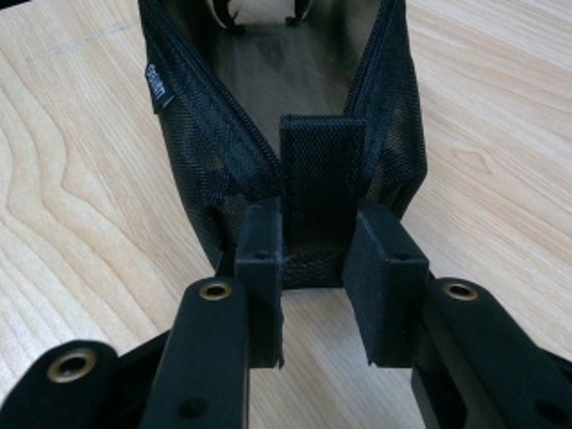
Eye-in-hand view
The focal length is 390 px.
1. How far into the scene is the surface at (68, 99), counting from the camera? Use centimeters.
The depth is 22.0 cm.
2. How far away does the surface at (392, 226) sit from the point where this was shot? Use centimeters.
Somewhere near 8.5 cm.
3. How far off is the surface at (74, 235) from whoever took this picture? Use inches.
Maybe 6.5 in.
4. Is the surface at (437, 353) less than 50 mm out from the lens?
No
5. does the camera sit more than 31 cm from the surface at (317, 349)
No
